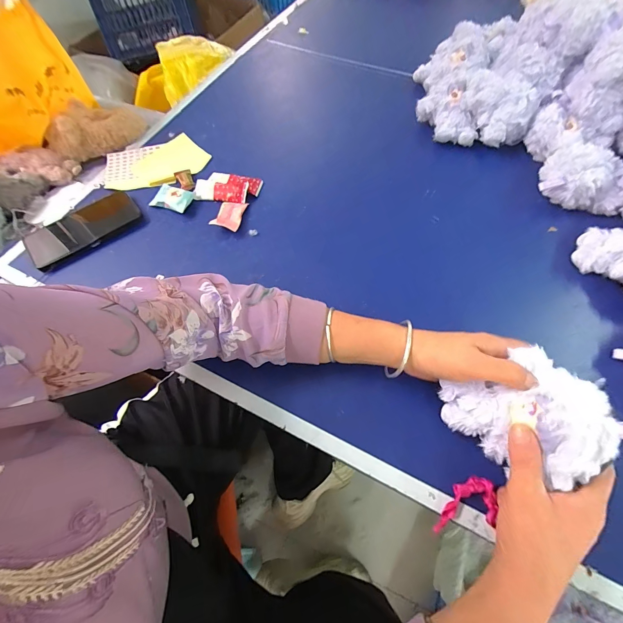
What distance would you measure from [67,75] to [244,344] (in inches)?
24.10

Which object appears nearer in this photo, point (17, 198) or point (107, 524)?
point (107, 524)

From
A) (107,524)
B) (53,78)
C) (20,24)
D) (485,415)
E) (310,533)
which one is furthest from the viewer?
(310,533)

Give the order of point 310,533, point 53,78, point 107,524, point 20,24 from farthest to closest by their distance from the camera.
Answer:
point 310,533
point 53,78
point 20,24
point 107,524

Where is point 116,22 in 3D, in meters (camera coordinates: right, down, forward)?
(-0.616, -0.913, 1.013)

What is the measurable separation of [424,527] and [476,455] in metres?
0.527

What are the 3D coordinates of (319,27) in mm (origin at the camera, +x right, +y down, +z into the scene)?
(20, -706, 797)

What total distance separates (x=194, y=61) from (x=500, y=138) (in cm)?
73.0

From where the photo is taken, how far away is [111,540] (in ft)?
0.808

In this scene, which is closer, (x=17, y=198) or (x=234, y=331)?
(x=234, y=331)

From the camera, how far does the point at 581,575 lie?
29.9cm

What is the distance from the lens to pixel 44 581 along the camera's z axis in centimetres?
19.3

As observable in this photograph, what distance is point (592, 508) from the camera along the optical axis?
254 millimetres

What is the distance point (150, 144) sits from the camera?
1.926 ft

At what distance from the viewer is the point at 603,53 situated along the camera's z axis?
489mm

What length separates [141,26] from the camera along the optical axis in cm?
107.8

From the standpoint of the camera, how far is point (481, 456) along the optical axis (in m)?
0.348

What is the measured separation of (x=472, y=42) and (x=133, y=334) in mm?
794

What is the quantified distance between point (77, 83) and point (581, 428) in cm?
88.6

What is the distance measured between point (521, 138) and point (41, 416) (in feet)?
2.448

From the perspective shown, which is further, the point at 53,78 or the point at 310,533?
the point at 310,533

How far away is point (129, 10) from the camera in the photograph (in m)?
1.076

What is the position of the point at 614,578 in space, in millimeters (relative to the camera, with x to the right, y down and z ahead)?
(280, 247, 296)
